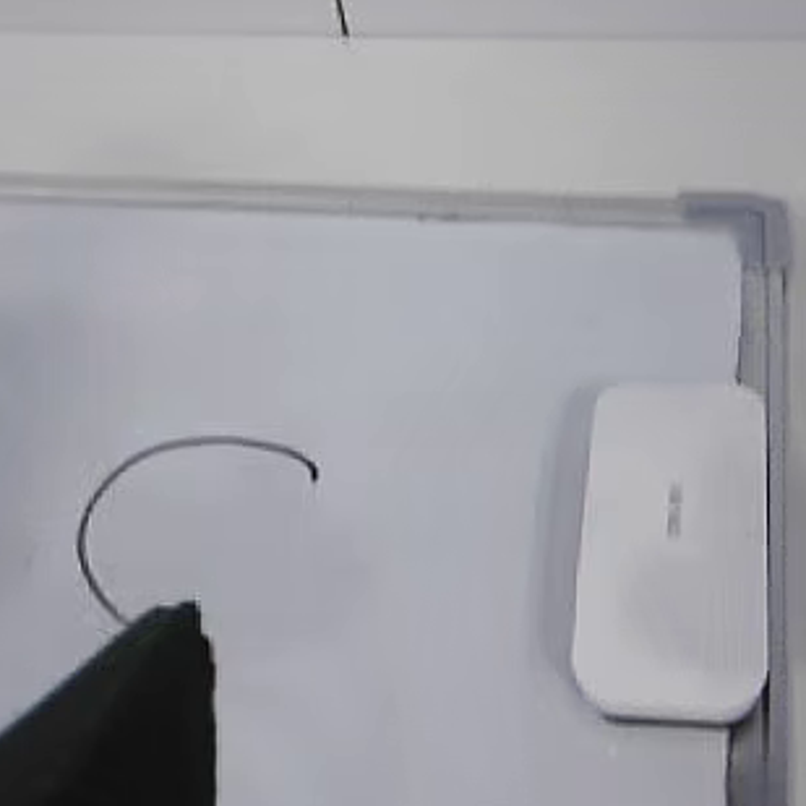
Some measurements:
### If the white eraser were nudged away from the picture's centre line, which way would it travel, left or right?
Right.

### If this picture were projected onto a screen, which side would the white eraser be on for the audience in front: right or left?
Right.

